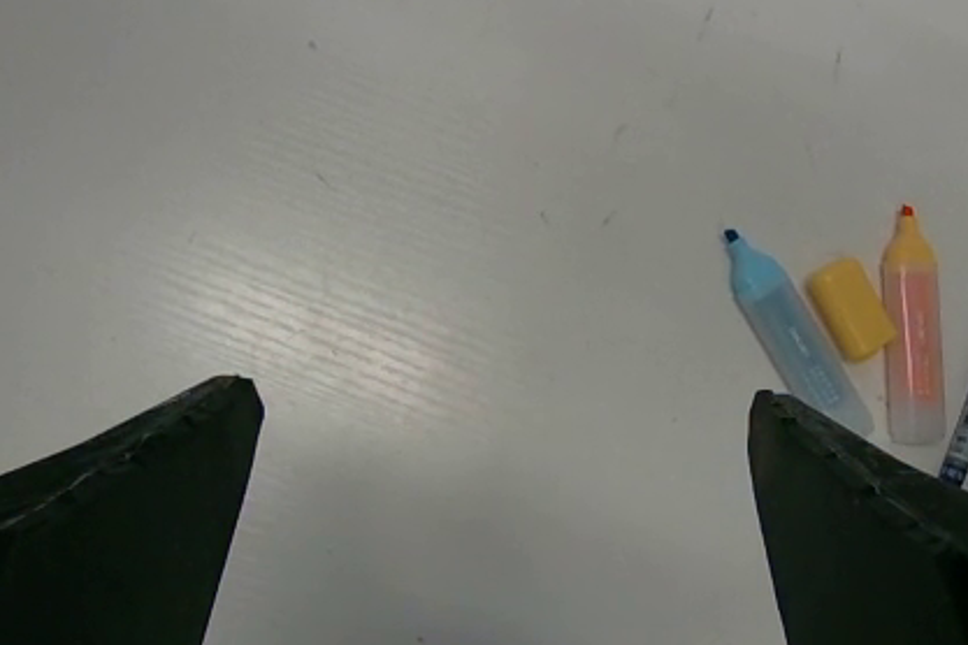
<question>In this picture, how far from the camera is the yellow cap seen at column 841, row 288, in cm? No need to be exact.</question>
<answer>Roughly 38 centimeters.</answer>
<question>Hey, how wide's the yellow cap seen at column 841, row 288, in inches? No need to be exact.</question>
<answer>Probably around 1 inch.</answer>
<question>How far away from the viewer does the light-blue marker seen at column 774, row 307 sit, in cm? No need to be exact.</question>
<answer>Around 38 centimeters.</answer>
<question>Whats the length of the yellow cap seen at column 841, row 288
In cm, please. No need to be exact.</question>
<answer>Around 4 centimeters, longest side.</answer>
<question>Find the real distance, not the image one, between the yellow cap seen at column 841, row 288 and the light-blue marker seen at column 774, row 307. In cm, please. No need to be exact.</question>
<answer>Just about 3 centimeters.</answer>
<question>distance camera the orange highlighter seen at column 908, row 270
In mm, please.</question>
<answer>That's 391 millimeters.</answer>
